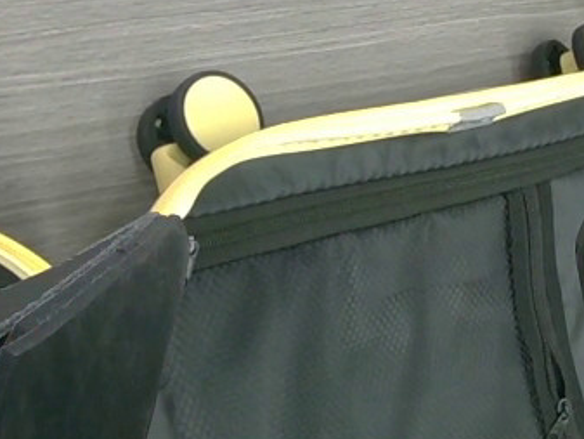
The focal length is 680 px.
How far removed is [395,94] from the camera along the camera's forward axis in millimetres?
463

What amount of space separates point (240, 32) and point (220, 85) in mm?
81

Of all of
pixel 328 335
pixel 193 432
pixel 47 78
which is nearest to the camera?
pixel 193 432

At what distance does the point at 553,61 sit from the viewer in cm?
49.1

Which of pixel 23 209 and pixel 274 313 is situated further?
pixel 23 209

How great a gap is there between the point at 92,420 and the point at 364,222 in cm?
25.4

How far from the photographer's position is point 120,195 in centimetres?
39.8

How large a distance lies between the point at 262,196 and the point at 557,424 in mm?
230

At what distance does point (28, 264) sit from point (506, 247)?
0.253 metres

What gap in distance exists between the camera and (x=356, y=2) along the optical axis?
1.522 feet

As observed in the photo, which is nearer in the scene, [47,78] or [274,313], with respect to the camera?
[274,313]

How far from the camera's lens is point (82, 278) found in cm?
11.1

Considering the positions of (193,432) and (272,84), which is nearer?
(193,432)

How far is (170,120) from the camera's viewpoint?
36.0 centimetres

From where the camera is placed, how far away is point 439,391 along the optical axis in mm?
374

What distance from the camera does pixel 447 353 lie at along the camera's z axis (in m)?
0.378

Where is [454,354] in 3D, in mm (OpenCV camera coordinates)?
(91, 75, 380)

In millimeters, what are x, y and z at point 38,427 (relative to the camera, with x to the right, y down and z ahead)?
(-32, 26, 96)

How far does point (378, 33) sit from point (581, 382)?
0.266m

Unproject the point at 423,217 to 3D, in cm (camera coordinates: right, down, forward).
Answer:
(7.3, -0.1, 37.2)

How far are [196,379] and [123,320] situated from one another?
19.2 centimetres

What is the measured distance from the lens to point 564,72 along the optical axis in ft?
1.551

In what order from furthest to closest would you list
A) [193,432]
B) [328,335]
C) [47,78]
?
[47,78] > [328,335] > [193,432]
